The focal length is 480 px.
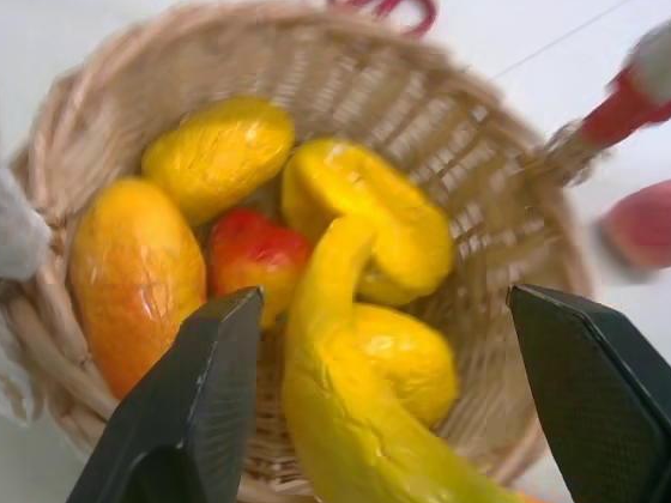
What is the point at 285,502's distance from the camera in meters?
0.129

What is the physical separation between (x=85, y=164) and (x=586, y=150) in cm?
19.0

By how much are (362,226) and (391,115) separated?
0.074 m

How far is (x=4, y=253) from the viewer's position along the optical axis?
0.414ft

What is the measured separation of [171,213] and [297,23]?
105 millimetres

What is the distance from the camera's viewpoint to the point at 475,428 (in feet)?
0.602

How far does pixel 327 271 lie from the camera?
172 millimetres

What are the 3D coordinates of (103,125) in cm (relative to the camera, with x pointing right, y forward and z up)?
(-9.2, 18.7, 5.0)

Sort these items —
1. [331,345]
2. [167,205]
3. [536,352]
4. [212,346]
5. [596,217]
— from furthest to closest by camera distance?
[596,217], [167,205], [331,345], [536,352], [212,346]

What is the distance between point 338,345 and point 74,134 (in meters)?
0.121

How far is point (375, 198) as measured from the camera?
23.2cm

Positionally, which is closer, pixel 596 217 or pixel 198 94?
pixel 198 94

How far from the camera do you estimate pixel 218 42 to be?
0.214 metres

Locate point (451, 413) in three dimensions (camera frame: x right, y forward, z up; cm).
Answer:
(4.9, 19.9, -6.9)

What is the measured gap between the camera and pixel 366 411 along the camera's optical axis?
11.6cm

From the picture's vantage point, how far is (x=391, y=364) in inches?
7.18

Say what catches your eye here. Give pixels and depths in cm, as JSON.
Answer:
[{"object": "banana", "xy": [369, 458], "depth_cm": 10.8}]

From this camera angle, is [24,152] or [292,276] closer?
[24,152]
